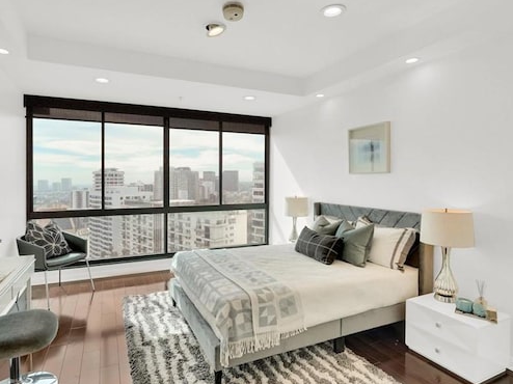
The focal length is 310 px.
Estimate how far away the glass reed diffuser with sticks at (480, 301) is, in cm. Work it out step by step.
Edges: (479, 280), (479, 317)
Actual size ≈ 26.5 cm
Apparent size = 317 - 280 = 37 px
Distance = focal length * actual size / apparent size = 310 * 26.5 / 37 = 222.0 cm
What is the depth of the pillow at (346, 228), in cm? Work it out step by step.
Edges: (335, 235), (353, 224)
Actual size ≈ 23.9 cm
Apparent size = sqrt((353 - 335)^2 + (235 - 224)^2) = 21 px
Distance = focal length * actual size / apparent size = 310 * 23.9 / 21 = 352.8 cm
